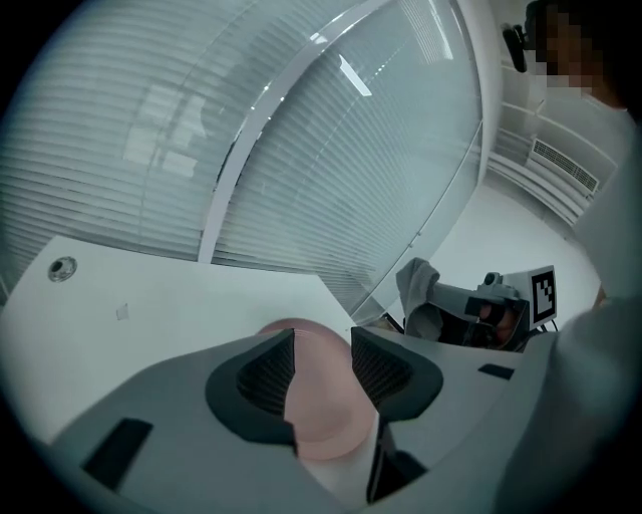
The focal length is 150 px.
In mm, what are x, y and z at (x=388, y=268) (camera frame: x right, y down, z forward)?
(470, 88, 1010)

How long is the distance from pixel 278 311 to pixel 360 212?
42.9cm

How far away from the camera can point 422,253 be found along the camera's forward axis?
1.28 metres

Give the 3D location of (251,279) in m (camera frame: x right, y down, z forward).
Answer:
(-0.181, 0.060, 0.364)

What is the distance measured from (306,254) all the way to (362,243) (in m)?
0.28

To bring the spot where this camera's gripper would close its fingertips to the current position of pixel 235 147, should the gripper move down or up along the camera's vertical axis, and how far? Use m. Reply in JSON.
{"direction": "up", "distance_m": 0.259}

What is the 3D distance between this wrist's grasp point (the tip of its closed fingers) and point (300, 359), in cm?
21.4

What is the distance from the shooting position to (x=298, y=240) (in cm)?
46.9

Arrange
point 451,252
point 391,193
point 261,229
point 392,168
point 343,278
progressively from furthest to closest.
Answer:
point 451,252, point 343,278, point 391,193, point 392,168, point 261,229

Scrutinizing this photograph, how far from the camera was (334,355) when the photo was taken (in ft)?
0.93

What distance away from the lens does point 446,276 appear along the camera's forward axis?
152.1 cm

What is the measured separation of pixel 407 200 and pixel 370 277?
0.51 meters

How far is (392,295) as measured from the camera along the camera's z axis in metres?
1.43

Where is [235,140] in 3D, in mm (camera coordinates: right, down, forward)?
(-165, -221, 223)

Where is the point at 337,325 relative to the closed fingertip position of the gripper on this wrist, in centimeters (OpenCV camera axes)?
(3.6, 14.3, 29.2)

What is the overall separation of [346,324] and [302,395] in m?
0.25

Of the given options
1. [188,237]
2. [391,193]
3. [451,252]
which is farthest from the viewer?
[451,252]

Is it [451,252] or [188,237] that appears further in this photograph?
[451,252]

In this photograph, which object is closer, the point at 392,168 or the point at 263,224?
the point at 263,224

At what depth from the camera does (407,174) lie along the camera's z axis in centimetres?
53.4

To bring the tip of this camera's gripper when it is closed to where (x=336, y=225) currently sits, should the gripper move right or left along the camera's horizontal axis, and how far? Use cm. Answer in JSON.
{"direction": "right", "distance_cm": 4.3}

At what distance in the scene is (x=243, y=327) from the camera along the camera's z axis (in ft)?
0.82

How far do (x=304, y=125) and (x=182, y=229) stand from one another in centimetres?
35.5

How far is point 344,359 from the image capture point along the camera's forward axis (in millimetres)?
280

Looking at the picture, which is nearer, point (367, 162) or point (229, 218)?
point (229, 218)

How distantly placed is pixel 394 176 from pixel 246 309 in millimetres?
643

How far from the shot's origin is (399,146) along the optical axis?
429 millimetres
